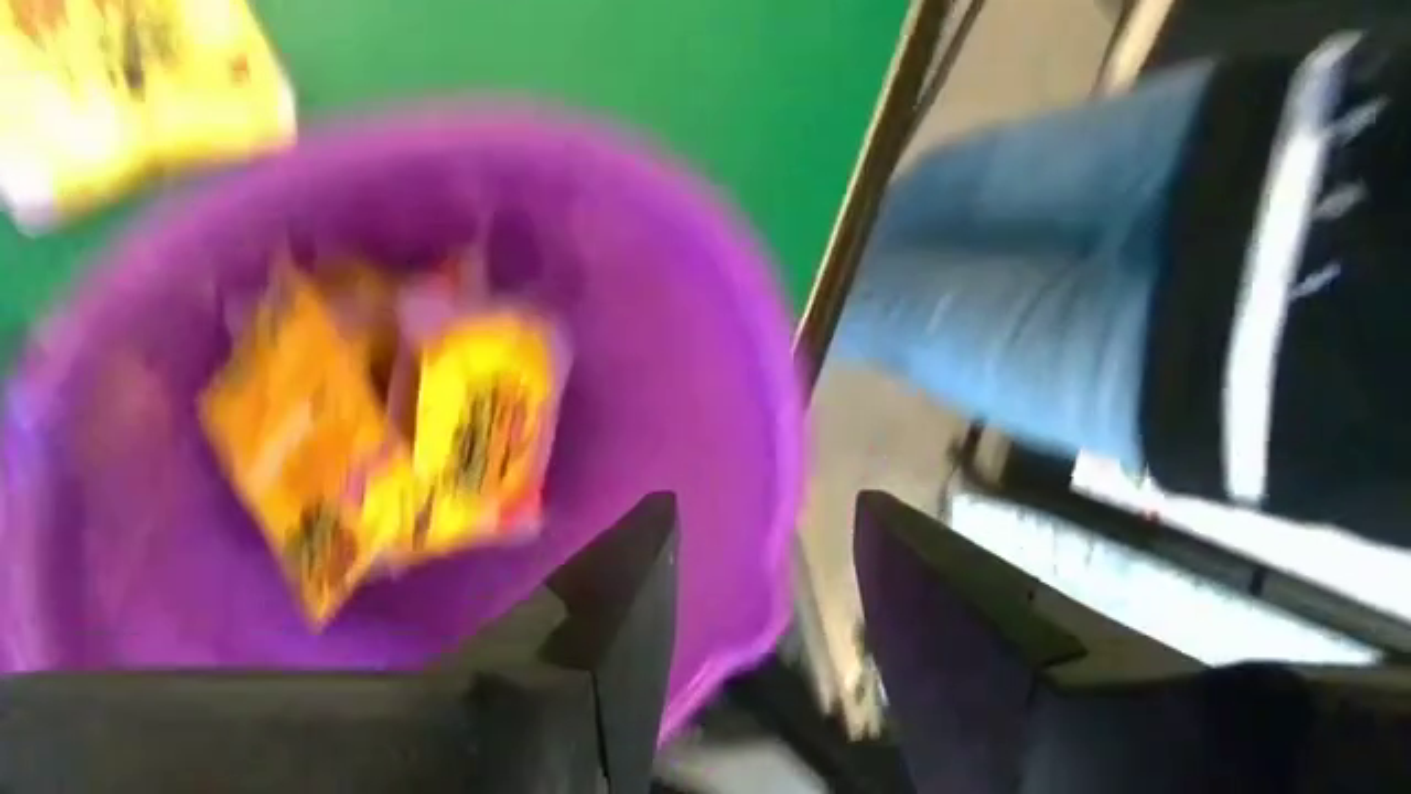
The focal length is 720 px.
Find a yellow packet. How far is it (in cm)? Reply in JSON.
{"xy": [311, 451], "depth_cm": 17.9}
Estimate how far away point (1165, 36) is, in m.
1.86
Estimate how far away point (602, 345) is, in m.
0.23
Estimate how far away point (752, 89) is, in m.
0.32
